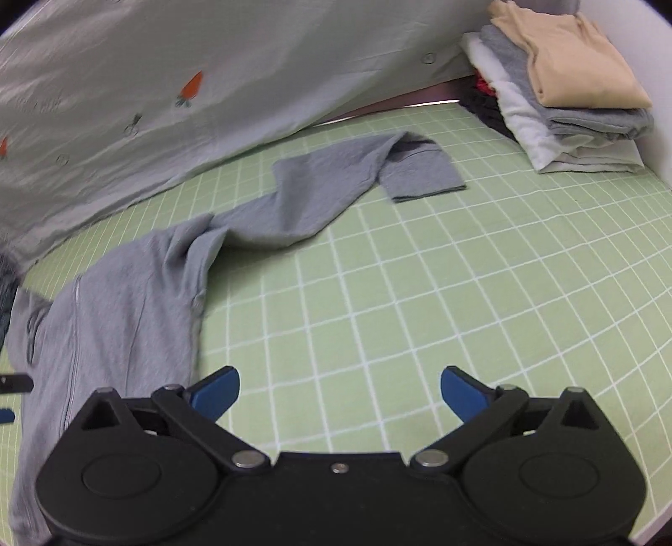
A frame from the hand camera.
From the viewpoint of this shot, is pixel (x=529, y=111) under 20 centimeters away? Answer yes or no.
no
26 centimeters: is pixel (x=258, y=166) farther than that from the camera? Answer yes or no.
yes
What distance separates pixel (x=280, y=185) from the camera?
roughly 39.4 centimeters
Can you estimate how far pixel (x=152, y=254) is from pixel (x=529, y=111)?
roughly 53.6 centimeters
How far from the camera would you say pixel (x=299, y=35) is?
roughly 35.9 centimeters
Order pixel (x=152, y=254) and pixel (x=231, y=410) by distance to the camera: which is closest?
pixel (x=231, y=410)
